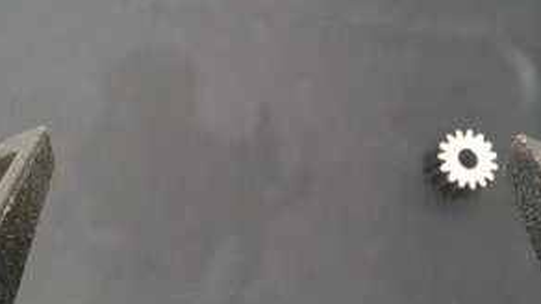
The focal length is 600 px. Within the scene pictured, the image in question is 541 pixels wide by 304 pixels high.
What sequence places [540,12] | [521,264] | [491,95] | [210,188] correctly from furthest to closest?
[540,12], [491,95], [521,264], [210,188]

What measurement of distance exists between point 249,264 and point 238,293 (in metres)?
0.021

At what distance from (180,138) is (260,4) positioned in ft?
0.402

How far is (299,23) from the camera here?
0.457 meters

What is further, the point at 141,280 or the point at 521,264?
the point at 521,264

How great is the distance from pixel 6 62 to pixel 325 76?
0.225 meters

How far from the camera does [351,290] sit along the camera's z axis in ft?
1.318

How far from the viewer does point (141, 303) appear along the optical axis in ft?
1.222

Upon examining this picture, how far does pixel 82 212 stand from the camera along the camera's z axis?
1.254 feet

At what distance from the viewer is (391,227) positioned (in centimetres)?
42.1

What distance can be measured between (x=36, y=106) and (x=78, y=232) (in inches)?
3.60

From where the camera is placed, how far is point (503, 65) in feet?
1.575

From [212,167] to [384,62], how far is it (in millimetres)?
156

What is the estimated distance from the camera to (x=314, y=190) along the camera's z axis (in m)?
0.418

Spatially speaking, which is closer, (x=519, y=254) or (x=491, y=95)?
(x=519, y=254)

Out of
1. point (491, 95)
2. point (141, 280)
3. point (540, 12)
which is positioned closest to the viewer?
point (141, 280)

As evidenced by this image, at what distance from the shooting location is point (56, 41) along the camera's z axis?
0.413m

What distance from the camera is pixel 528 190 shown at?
0.121 meters

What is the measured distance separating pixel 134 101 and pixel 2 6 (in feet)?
0.380

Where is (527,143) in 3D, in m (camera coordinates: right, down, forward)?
(0.050, -0.002, 0.123)

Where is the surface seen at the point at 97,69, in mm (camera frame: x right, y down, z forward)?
(-121, -57, 414)

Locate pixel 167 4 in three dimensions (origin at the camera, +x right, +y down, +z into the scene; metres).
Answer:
(-0.076, -0.108, 0.440)

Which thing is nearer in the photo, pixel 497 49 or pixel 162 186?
pixel 162 186
